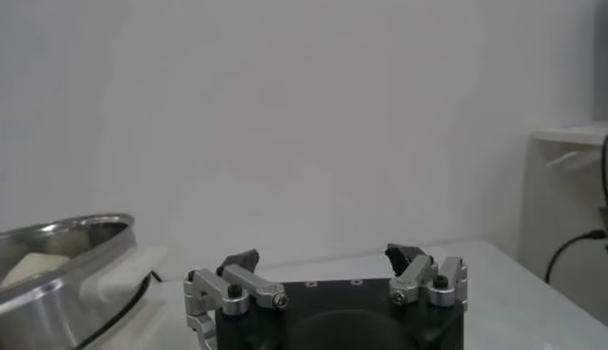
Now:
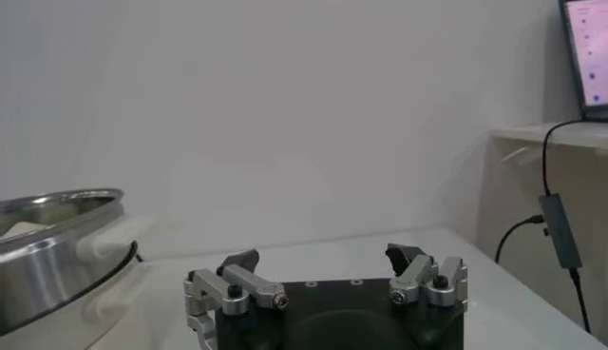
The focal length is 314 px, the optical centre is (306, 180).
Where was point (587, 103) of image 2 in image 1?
out of view
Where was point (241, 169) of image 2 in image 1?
[262, 185]
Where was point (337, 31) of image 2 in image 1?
[359, 36]
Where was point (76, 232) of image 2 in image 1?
[83, 271]
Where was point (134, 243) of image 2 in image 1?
[149, 274]
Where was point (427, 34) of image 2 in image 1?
[458, 33]
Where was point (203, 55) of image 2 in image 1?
[220, 69]
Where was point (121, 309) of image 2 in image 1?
out of view
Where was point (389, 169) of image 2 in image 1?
[420, 180]
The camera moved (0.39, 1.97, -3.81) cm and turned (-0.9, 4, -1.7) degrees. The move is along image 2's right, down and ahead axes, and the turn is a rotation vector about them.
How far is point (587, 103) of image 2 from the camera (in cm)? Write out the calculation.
Match in image 1: out of view, so can't triangulate
Depth ≈ 64.3 cm
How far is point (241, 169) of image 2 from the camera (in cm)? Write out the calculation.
Match in image 1: (262, 185)
Lens distortion: small
With the camera's turn undone = (262, 185) rotated by (0.9, -4, 1.7) degrees = (239, 178)
Shift in y = 178 - 169 = 9 px, too small to triangulate
Depth ≈ 68.7 cm
